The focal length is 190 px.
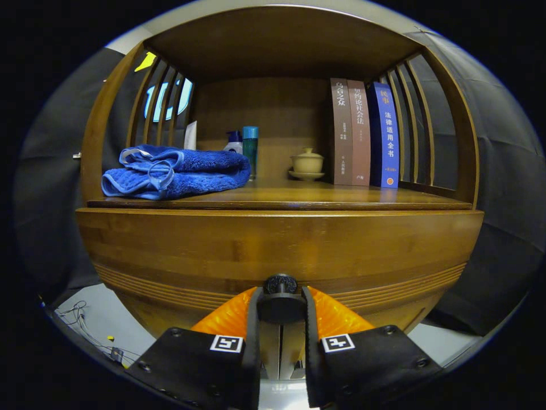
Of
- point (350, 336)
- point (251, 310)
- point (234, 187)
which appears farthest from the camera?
point (234, 187)

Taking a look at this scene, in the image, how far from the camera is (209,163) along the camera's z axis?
0.211 m

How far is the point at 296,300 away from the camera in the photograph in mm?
107

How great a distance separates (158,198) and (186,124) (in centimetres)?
38.3

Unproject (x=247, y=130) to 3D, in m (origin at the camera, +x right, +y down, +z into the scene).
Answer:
(-0.057, -0.187, 0.377)

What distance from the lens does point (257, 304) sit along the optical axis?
0.352 feet

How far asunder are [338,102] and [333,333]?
387 mm

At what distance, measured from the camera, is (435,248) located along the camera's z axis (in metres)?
0.136

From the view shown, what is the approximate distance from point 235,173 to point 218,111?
32.5cm

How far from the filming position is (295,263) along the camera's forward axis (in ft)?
0.463

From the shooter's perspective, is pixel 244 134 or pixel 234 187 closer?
pixel 234 187

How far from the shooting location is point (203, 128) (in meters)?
0.460

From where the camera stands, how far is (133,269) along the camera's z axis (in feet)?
0.486

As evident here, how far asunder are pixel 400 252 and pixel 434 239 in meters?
0.050

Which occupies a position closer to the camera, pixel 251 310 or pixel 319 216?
pixel 251 310

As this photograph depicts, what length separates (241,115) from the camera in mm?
452

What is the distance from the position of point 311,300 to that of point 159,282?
0.150 m

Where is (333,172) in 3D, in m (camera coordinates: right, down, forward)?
(0.116, -0.074, 0.345)

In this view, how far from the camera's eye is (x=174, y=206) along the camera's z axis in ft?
0.494

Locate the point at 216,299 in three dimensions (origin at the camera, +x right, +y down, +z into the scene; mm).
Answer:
(-54, 99, 147)

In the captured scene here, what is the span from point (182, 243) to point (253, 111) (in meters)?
0.450

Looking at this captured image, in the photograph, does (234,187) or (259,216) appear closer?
(259,216)

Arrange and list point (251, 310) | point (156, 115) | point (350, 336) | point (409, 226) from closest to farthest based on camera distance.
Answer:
point (350, 336), point (251, 310), point (409, 226), point (156, 115)
